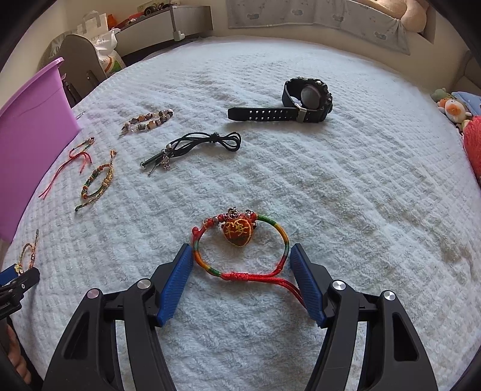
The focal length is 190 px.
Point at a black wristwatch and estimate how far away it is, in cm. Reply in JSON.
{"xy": [313, 94], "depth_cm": 19.5}
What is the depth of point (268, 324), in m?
0.094
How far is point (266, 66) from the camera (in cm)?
33.3
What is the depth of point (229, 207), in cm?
13.9
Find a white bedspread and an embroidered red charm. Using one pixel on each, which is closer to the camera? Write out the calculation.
White bedspread: at (378, 193), depth ≈ 14.1 cm
Embroidered red charm: at (237, 231), depth ≈ 11.7 cm
Depths: 11.7 < 14.1
Closer: embroidered red charm
